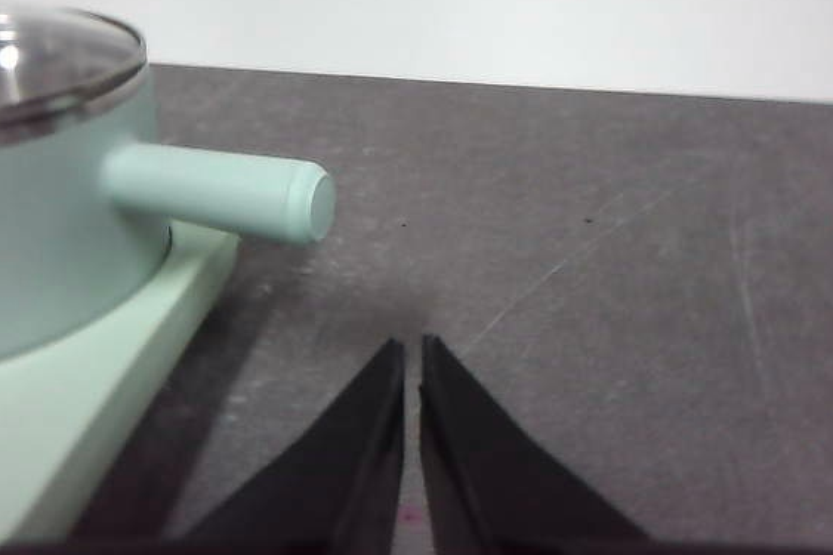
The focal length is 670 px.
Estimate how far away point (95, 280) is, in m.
0.263
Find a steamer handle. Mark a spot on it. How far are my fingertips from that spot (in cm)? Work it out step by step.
Where the fingertips would meet: at (415, 360), depth: about 12.3 cm
Steamer handle: at (221, 191), depth: about 24.4 cm
Forward = object depth - fingertip depth = 24.4 - 12.3 = 12.1 cm
Right of the fingertips: about -7.0 cm
Down from the fingertips: about -3.3 cm
Total distance = sqrt(forward^2 + right^2 + down^2) = sqrt(12.1^2 + (-7.0)^2 + (-3.3)^2) = 14.4 cm
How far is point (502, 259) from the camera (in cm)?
42.1
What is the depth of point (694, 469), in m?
0.282
